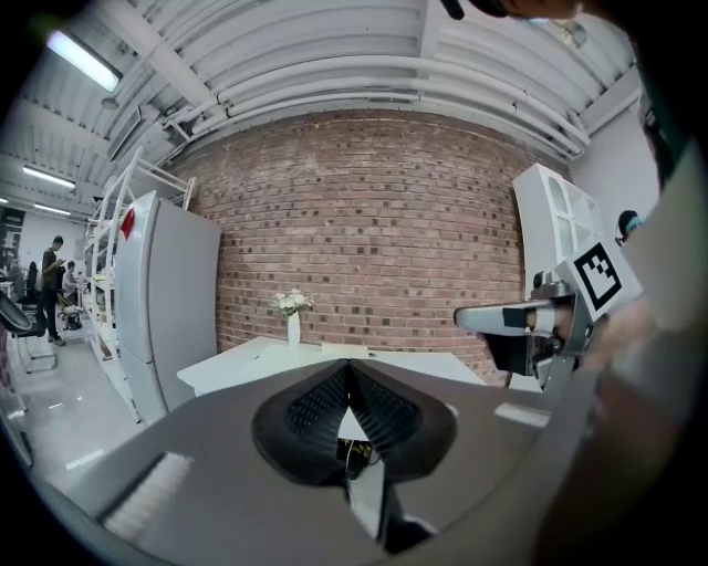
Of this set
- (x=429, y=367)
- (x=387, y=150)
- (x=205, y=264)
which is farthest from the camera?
(x=387, y=150)

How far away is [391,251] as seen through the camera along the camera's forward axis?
957 millimetres

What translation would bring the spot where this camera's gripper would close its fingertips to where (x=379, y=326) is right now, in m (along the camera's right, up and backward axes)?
(0.161, -0.221, -0.839)

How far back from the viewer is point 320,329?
3.208 feet

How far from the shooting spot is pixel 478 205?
0.913 metres

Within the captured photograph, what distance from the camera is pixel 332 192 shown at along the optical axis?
0.999 m

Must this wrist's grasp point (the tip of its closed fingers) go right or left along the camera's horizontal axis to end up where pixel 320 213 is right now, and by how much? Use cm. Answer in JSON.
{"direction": "left", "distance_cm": 20.2}

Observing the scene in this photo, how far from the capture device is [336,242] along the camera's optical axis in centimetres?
98.6

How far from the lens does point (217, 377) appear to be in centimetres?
49.0

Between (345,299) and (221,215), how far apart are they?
1.174 m

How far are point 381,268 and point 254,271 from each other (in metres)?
0.822

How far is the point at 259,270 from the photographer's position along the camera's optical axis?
3.367 feet

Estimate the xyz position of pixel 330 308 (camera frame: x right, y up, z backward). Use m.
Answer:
(-0.124, -0.173, -0.977)

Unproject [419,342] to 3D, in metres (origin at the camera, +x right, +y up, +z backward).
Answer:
(0.412, -0.374, -0.925)

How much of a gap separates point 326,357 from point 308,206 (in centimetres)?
91.5

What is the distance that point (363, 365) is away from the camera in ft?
0.302

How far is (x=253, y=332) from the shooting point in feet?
3.335

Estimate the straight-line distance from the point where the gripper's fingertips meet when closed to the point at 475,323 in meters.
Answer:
0.134

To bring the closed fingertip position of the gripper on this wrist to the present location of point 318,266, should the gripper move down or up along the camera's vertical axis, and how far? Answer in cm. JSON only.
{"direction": "up", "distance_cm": 13.2}

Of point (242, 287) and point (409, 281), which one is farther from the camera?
point (242, 287)

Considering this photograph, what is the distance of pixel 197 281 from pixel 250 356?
1.945 feet

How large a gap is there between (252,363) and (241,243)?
0.817 m

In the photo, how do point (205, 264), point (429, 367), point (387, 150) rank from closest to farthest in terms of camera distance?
1. point (429, 367)
2. point (205, 264)
3. point (387, 150)

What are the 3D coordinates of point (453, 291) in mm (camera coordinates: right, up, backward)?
(616, -68, -917)

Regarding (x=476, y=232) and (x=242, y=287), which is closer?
(x=476, y=232)

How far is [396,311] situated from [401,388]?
930 millimetres

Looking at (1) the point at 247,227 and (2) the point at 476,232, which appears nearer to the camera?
(2) the point at 476,232
